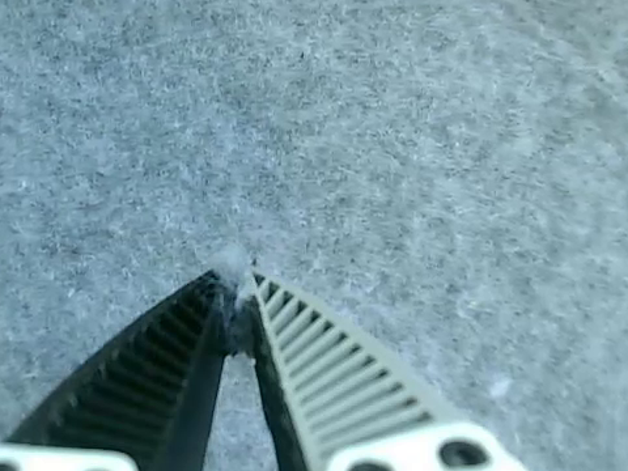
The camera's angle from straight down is 3°.
